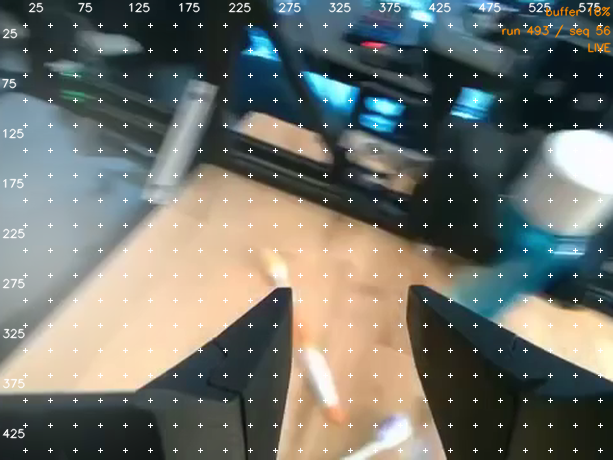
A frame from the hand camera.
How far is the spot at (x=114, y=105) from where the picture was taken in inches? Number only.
22.4

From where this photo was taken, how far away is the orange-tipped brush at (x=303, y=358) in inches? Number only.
14.7

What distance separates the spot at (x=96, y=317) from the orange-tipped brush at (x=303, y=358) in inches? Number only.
7.3

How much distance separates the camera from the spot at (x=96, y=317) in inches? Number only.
14.1

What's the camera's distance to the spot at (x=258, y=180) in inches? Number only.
21.7

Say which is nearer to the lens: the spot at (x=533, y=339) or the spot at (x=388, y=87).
spot at (x=533, y=339)

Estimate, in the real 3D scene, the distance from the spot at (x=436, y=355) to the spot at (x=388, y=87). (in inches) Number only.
32.4

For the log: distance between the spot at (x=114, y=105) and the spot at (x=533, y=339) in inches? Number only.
24.1

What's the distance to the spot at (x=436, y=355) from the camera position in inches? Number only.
3.3

